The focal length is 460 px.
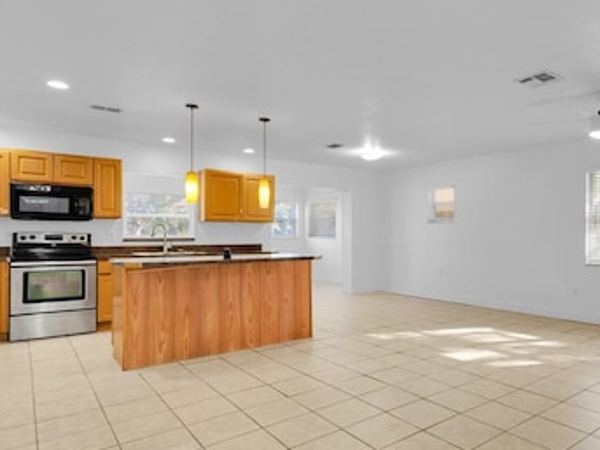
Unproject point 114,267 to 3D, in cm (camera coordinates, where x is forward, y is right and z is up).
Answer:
(493, -171, -43)

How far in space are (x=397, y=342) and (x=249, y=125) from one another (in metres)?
3.11

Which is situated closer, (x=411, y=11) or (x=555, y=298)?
(x=411, y=11)

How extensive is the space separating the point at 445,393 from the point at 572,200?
394cm

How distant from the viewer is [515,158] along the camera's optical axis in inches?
258

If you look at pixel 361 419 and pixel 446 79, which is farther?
pixel 446 79

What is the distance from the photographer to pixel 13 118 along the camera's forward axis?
19.6 ft

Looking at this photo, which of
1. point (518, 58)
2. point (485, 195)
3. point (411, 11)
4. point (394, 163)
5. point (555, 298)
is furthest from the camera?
point (394, 163)

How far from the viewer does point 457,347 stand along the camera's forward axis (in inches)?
180

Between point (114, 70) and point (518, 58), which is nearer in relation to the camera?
point (518, 58)

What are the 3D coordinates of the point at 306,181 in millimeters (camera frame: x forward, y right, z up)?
(8613, 227, 787)

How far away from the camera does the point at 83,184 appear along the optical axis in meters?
6.60

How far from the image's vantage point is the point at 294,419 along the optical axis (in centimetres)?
301

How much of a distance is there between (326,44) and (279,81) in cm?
91

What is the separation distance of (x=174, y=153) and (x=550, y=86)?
5.34 meters

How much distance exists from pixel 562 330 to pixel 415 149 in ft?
11.1

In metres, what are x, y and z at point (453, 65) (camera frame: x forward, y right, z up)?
(3.51, 1.24, 1.26)

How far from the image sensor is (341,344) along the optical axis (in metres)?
5.02

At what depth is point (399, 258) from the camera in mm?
9070

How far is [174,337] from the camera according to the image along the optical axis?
469 centimetres

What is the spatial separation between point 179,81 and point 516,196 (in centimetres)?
491

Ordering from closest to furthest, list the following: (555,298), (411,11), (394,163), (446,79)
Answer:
1. (411,11)
2. (446,79)
3. (555,298)
4. (394,163)

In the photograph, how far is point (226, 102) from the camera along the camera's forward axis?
488 cm
